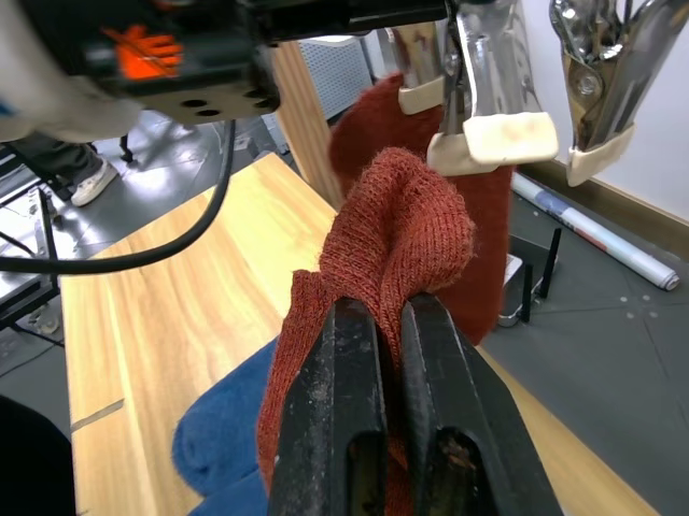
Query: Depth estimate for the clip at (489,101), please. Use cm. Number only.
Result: 9.6
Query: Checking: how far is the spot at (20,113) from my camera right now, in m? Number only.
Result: 0.087
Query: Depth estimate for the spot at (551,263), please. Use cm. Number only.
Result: 87.2
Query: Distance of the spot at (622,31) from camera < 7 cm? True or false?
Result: False.
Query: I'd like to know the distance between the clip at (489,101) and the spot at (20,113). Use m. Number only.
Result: 0.101
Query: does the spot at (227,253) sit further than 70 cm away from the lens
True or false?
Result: False.
